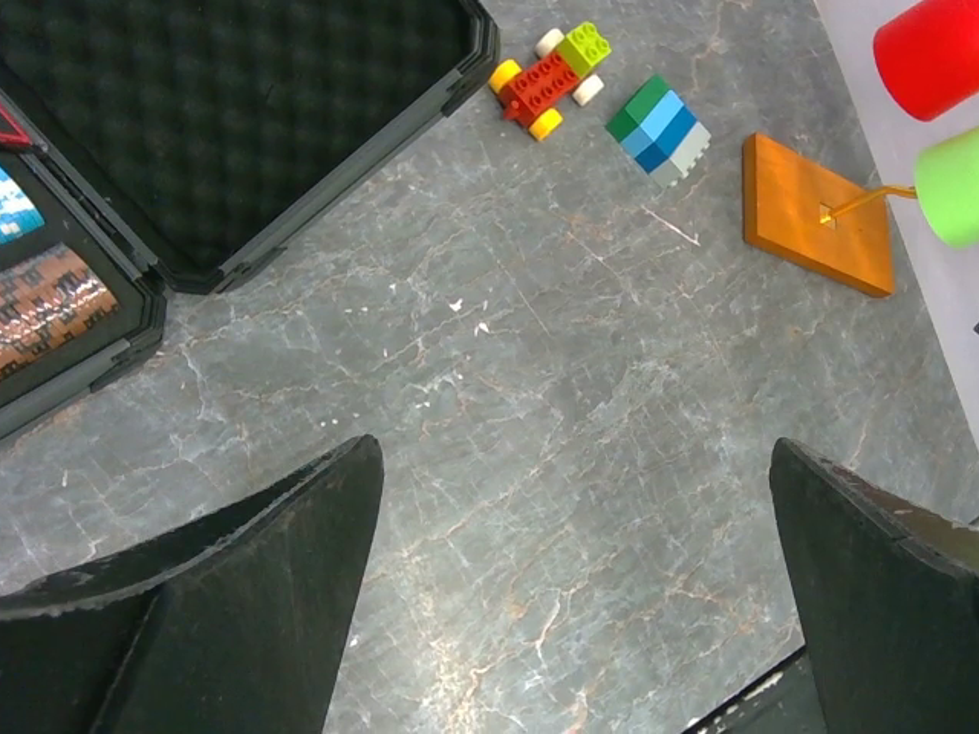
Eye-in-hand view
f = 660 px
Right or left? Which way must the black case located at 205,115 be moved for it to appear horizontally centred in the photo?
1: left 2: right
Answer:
2: right
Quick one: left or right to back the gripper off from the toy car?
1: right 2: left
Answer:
1: right
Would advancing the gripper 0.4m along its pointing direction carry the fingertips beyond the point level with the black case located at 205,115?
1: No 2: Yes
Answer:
2: Yes
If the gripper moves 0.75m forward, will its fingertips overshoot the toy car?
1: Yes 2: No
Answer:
1: Yes
